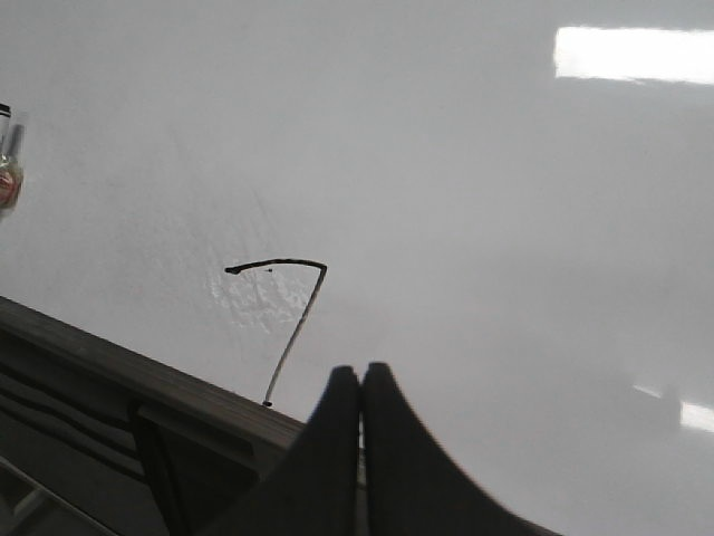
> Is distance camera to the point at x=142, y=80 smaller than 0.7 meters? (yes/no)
Yes
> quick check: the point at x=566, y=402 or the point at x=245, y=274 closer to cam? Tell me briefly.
The point at x=566, y=402, it seems.
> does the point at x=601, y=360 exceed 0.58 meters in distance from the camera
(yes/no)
No
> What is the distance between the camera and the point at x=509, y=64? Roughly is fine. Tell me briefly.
The camera is 0.31 meters from the point at x=509, y=64.
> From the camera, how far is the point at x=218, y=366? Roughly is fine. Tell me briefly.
About 0.36 meters from the camera.
